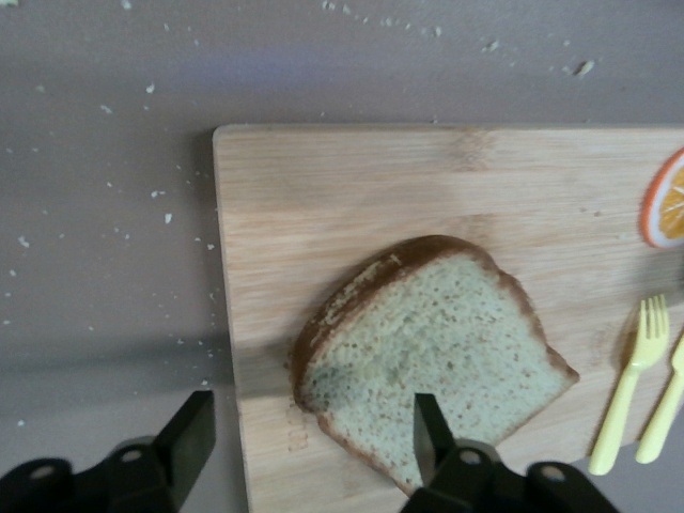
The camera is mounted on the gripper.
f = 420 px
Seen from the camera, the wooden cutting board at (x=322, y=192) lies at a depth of 15.5 centimetres.
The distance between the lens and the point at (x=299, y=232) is 15.9 centimetres.
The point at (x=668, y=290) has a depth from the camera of 24.5 centimetres.
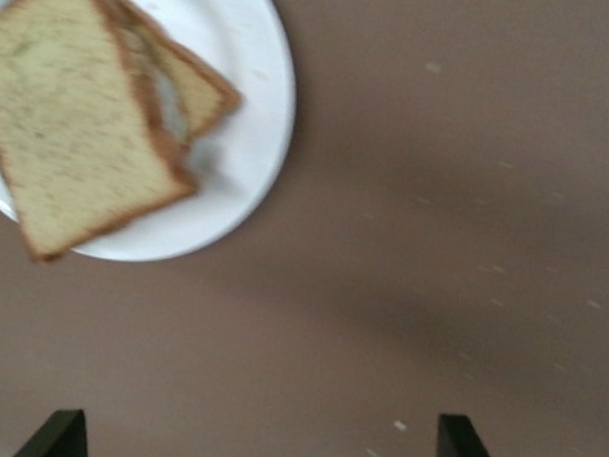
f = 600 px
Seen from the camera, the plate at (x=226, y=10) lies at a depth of 33.5 centimetres.
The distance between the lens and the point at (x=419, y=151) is 38.7 centimetres.
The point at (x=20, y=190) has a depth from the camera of 35.5 centimetres.
